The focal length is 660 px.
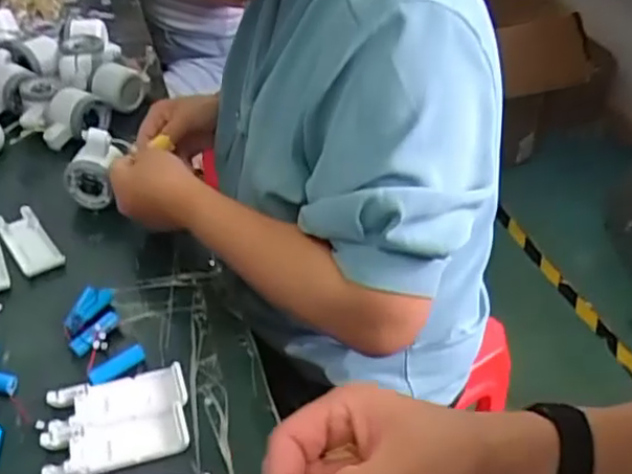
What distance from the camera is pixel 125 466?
47.0 cm

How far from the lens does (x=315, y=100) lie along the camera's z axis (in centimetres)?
52.6

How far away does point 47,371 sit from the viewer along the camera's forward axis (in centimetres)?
59.1

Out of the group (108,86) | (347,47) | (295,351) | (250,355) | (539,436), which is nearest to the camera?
(539,436)

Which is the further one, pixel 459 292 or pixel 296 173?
pixel 459 292

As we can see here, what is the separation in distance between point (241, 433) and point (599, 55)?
2.217 meters

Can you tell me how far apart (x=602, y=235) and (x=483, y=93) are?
166.6cm

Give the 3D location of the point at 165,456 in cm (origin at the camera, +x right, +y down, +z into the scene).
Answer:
(-11.1, 16.2, 47.5)

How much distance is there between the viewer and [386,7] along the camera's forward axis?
0.484 meters

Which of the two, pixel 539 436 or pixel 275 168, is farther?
pixel 275 168

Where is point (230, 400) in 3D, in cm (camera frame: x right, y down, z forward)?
(-6.8, 13.0, 51.6)

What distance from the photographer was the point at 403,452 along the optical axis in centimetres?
29.8

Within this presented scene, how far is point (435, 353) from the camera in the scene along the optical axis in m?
0.737

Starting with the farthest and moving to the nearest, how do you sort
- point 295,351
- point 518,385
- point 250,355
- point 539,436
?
point 518,385, point 295,351, point 250,355, point 539,436

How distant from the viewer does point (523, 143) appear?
2.365m

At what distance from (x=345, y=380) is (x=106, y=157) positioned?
35.4 cm

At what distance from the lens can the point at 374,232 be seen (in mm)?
499

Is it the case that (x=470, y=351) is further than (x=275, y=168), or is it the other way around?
(x=470, y=351)

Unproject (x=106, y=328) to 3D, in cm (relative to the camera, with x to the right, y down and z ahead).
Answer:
(-18.4, 8.0, 56.8)

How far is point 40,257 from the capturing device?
652 mm

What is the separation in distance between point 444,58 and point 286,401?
0.424 meters

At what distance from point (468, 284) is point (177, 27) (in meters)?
0.967

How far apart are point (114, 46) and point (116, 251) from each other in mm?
453
